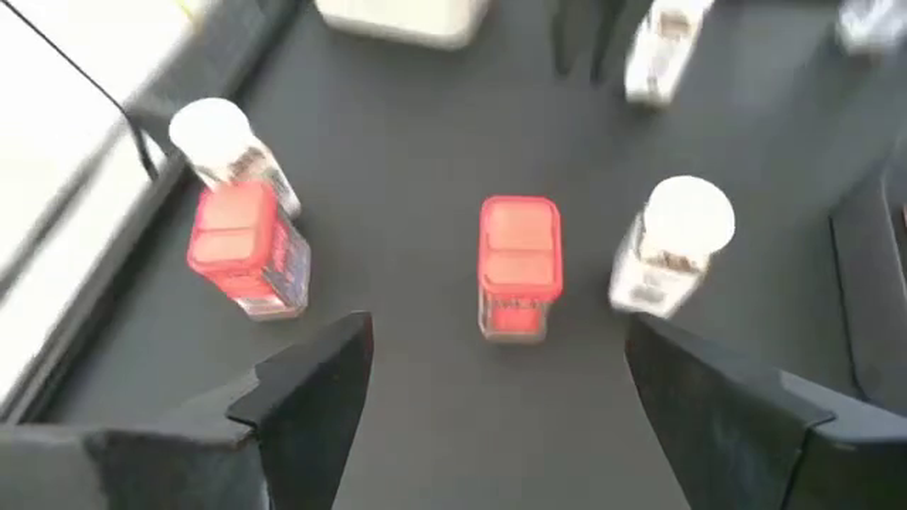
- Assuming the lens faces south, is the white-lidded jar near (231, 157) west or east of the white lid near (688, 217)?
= east
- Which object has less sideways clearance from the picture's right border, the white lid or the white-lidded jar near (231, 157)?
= the white lid
